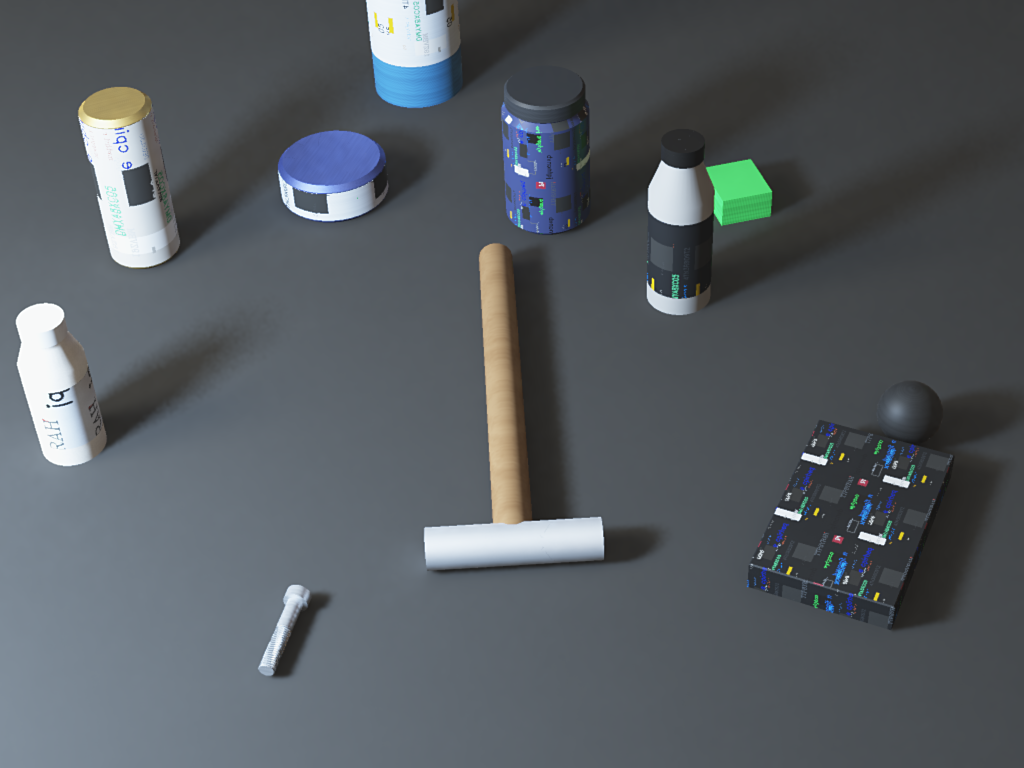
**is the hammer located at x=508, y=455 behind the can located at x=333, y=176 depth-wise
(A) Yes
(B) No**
(B)

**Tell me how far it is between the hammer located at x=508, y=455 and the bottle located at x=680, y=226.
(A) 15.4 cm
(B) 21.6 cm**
(B)

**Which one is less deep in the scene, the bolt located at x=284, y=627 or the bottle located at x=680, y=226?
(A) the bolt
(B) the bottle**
(A)

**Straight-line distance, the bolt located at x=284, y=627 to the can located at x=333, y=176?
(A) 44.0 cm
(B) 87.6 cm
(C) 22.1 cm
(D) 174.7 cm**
(A)

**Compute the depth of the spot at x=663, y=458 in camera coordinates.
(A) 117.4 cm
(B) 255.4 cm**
(A)

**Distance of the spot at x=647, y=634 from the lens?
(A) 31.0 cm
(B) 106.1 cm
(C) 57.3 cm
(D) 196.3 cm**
(B)

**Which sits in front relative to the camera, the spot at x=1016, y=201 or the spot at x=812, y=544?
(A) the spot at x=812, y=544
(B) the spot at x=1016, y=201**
(A)

